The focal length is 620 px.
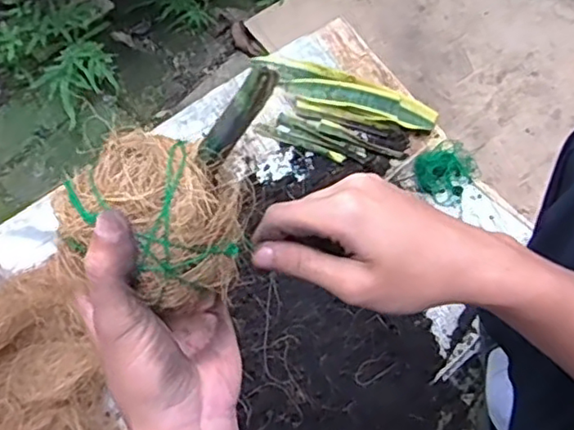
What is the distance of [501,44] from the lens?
978 millimetres

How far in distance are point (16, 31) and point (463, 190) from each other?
711 mm

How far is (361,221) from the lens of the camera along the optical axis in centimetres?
32.8

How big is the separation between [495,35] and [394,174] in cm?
31.3

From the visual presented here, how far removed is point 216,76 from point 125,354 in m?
0.766

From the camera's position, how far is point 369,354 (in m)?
0.819

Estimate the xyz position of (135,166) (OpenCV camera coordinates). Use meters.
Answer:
(-0.070, -0.023, 0.302)

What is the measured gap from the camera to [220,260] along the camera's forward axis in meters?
0.327

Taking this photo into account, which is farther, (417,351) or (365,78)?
(365,78)

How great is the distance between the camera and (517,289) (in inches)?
13.06

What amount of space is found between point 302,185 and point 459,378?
34.7cm

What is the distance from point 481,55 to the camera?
978mm

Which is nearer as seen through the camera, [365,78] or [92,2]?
[365,78]

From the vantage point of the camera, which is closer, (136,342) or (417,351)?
(136,342)

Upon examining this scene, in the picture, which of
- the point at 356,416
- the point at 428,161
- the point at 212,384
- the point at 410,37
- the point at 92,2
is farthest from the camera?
the point at 92,2

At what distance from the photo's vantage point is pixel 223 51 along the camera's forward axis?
103.2 cm

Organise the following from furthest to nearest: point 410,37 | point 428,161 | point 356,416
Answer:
point 410,37, point 428,161, point 356,416

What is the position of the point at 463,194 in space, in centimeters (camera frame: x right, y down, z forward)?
(26.2, -3.1, 89.2)

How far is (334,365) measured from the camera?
80.7cm

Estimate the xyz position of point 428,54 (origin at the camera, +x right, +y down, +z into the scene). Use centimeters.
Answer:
(23.2, -26.2, 97.6)

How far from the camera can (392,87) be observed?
953mm

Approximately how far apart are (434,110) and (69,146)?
559 millimetres

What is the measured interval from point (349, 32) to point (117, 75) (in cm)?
37.4
